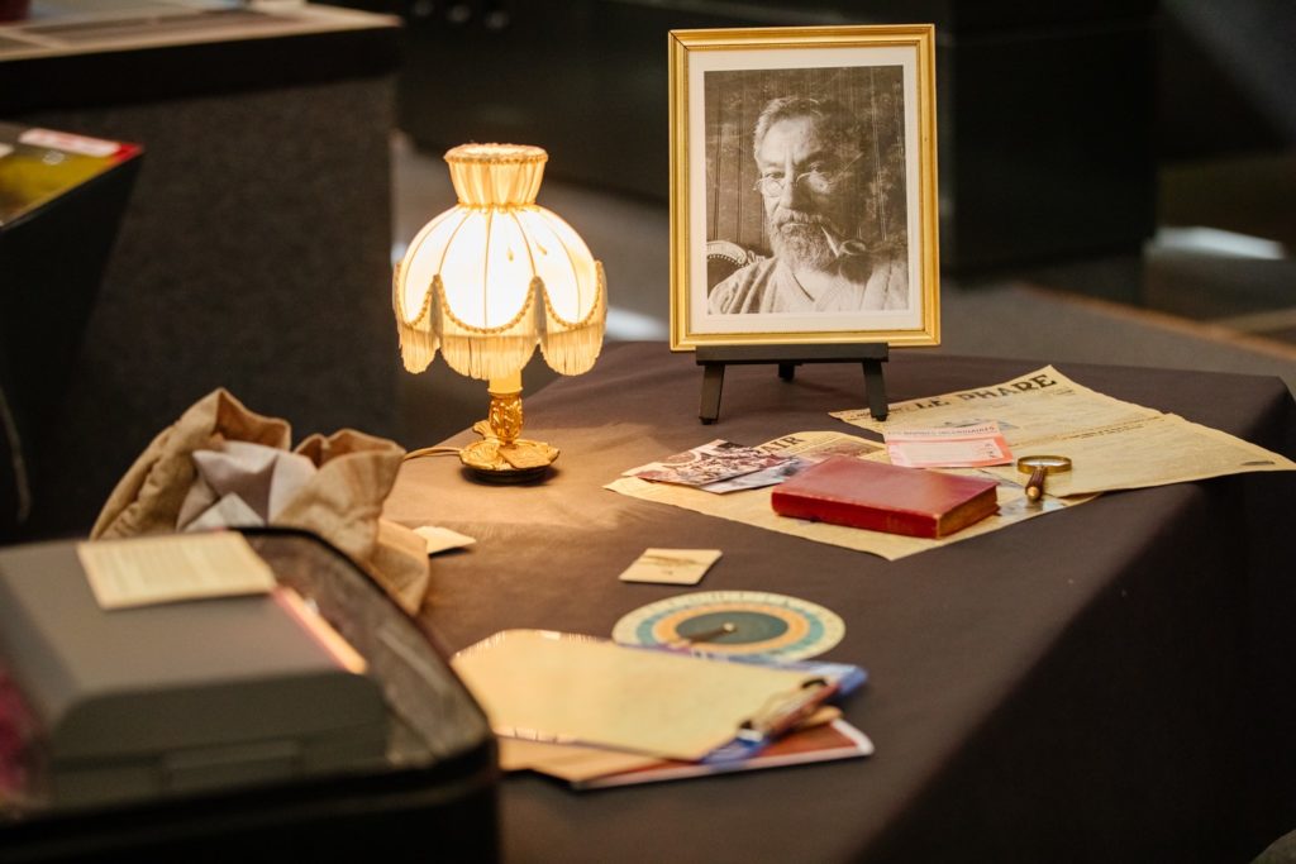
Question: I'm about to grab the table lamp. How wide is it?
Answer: Best guess: 0.6 ft.

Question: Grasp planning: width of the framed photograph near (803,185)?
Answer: Around 0.8 ft, I'd say.

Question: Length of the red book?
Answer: I'd say 0.6 ft.

